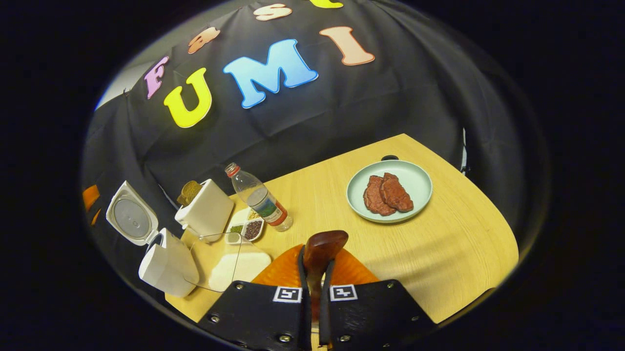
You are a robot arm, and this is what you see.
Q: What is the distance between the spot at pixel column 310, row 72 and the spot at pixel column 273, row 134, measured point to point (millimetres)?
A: ~346 millimetres
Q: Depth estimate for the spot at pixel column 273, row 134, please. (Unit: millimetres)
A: ~645 millimetres
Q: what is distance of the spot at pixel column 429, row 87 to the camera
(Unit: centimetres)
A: ~46.0 centimetres
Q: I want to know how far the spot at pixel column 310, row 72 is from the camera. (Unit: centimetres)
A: ~50.9 centimetres
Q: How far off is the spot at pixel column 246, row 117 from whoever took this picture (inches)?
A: ~23.7 inches
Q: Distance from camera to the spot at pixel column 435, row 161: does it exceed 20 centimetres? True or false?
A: True
